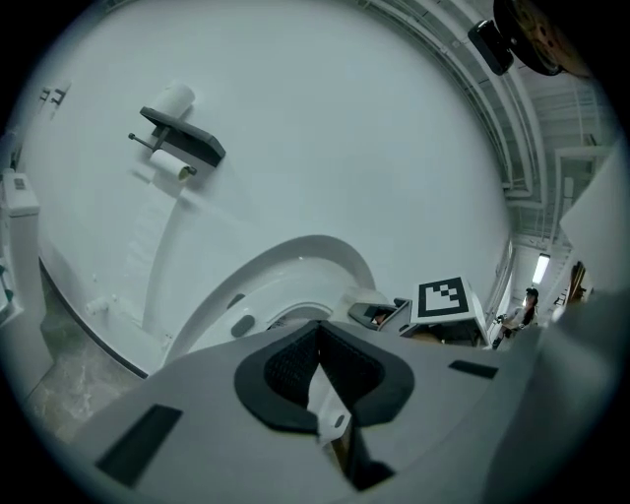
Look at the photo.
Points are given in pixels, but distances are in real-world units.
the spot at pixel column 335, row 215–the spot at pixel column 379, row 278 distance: 269 millimeters
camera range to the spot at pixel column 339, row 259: 293 millimeters
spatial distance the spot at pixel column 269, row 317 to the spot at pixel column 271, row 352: 170 millimeters
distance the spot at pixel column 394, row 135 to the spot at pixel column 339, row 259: 505 millimeters
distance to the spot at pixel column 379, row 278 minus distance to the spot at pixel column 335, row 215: 79 millimeters
